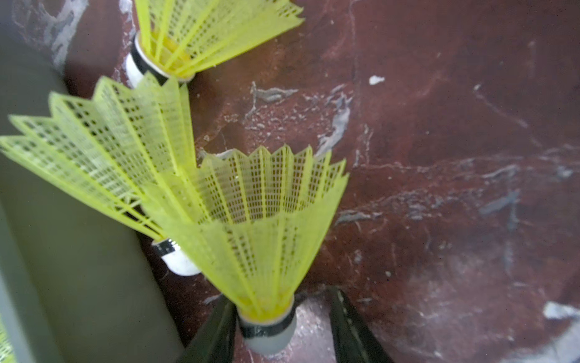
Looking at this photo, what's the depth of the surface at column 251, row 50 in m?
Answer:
About 0.101 m.
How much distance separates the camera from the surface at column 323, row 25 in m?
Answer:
About 0.091 m.
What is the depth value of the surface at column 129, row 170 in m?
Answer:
About 0.074 m.
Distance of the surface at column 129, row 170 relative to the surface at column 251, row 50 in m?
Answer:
About 0.073 m.
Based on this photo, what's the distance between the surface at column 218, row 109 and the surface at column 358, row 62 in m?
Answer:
About 0.069 m.
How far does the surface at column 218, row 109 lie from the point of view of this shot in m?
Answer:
About 0.108 m.
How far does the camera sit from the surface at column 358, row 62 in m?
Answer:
About 0.089 m.
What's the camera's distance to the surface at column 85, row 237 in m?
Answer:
About 0.090 m.
